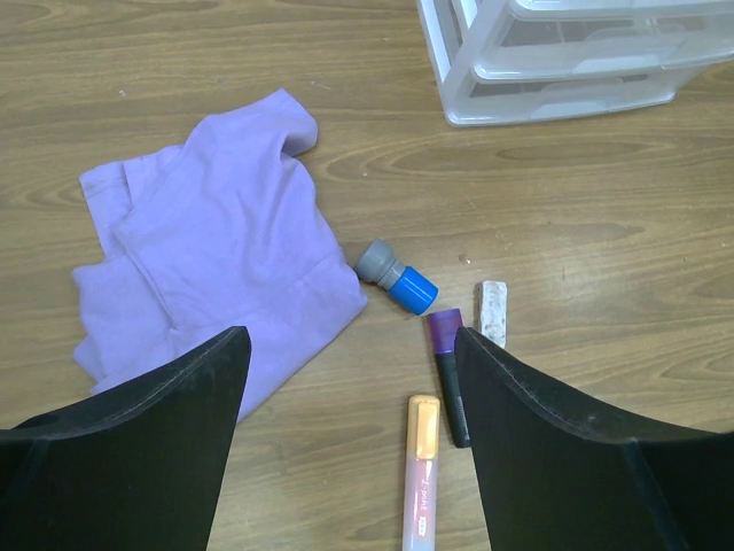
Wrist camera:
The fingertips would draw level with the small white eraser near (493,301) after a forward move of 139 millimeters.
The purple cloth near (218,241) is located 204 millimeters from the end effector's fingertips.
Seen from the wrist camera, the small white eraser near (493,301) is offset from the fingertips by 106 millimeters to the right.
